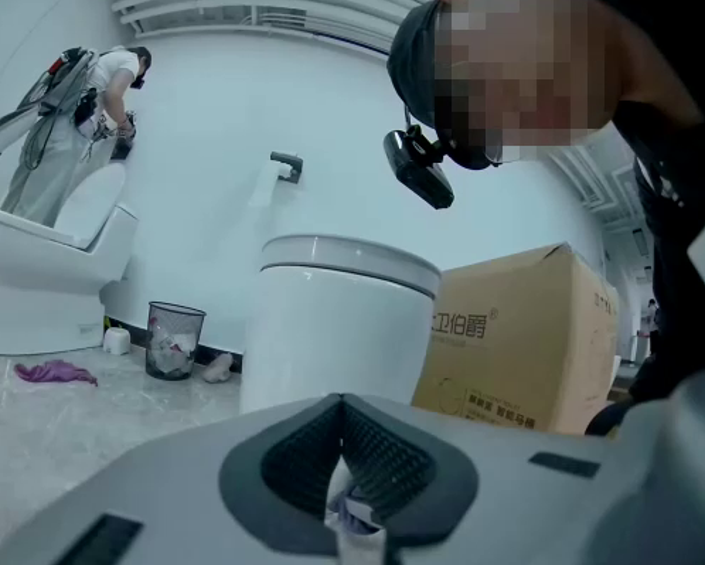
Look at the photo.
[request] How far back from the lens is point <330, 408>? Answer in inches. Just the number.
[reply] 3.7
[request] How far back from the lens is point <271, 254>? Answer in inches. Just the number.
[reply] 12.0
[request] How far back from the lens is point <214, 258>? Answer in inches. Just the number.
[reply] 35.6
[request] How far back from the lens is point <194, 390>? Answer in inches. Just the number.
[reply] 22.7
